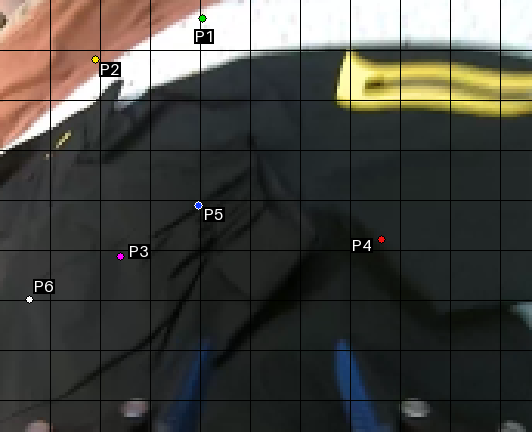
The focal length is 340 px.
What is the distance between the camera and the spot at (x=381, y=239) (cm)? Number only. 13.3
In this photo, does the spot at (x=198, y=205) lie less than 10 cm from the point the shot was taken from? No.
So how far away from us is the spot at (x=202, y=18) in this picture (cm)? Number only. 41.1
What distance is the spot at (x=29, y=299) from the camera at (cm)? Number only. 19.7
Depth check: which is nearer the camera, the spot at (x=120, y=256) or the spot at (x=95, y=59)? spot at (x=120, y=256)
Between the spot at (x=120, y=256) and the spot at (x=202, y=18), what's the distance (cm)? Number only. 36.9
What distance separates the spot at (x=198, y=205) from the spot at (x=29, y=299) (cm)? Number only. 14.4
